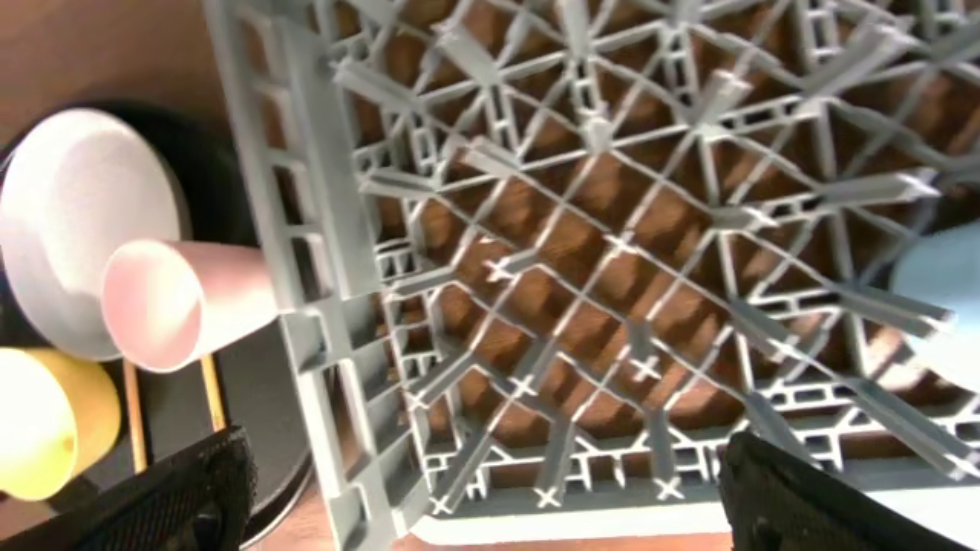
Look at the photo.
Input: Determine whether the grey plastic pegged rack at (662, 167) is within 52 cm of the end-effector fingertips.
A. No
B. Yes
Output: B
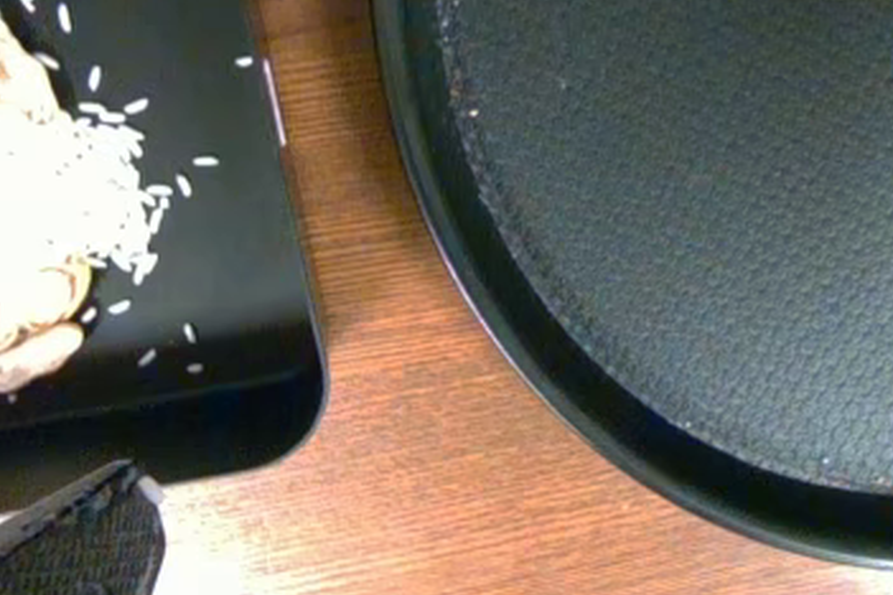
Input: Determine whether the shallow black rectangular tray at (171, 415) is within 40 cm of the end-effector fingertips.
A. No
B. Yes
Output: B
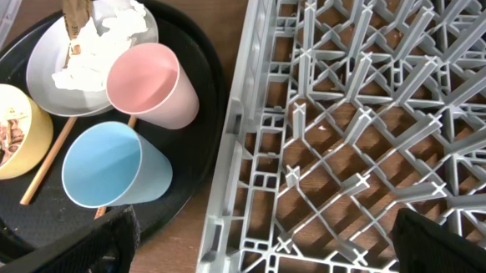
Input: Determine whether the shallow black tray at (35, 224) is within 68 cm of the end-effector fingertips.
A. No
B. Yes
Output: B
